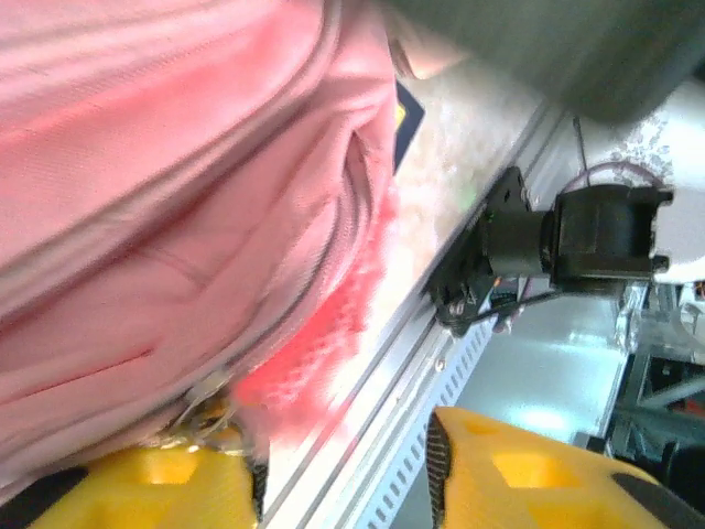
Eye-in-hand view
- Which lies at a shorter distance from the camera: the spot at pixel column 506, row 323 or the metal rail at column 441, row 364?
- Should be the metal rail at column 441, row 364.
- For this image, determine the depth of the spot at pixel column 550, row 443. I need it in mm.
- It's roughly 74 millimeters from the lens.
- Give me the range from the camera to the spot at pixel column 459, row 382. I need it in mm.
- Depth: 411 millimeters.
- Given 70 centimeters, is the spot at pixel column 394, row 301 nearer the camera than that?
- yes
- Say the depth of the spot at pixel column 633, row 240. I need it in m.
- It's roughly 0.311 meters from the lens.
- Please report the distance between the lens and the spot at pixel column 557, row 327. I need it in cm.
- It's 58.6 centimeters away.
